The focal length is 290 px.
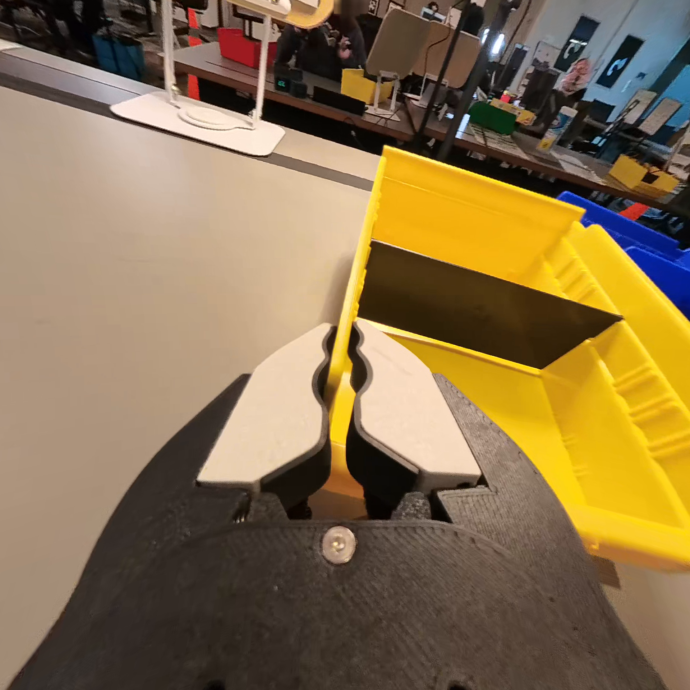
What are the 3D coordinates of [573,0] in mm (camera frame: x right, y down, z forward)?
(3606, -5431, 4564)

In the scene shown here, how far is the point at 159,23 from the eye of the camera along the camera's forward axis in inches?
127.55

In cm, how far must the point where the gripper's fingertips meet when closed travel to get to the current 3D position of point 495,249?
26.8

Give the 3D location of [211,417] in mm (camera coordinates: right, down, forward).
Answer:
(-37, 20, 79)

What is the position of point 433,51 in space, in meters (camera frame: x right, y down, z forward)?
(0.477, -1.581, 1.558)

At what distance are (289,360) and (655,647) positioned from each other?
0.255 metres

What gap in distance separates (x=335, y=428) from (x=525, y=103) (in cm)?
402.5

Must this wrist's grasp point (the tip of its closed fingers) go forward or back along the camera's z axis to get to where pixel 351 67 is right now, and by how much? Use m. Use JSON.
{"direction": "forward", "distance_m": 1.626}

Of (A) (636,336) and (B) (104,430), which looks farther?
(A) (636,336)

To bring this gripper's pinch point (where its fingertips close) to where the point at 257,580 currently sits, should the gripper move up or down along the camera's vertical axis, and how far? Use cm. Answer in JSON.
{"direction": "down", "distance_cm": 4.6}

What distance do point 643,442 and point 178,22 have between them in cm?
619.8

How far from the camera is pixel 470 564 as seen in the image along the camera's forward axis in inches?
1.87

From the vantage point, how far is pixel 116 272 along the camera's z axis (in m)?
0.235

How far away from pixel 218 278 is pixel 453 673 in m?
0.275

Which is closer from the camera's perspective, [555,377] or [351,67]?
[555,377]

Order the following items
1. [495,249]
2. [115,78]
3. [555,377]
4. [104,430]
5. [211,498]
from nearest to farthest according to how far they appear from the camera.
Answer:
[211,498] < [104,430] < [555,377] < [495,249] < [115,78]

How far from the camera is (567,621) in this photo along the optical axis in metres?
0.042

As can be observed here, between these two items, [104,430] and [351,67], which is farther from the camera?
[351,67]

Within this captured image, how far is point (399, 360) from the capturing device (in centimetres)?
10.1

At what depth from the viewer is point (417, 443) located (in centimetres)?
7.2

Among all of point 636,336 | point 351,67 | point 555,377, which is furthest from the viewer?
point 351,67

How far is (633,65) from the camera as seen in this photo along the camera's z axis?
4962 millimetres

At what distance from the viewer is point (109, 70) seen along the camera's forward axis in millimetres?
2823

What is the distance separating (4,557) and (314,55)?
2.432 m

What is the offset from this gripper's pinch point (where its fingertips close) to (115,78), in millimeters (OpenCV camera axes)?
(-399, -456, 360)

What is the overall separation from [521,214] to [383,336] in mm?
281

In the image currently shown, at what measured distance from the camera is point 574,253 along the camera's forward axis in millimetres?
281
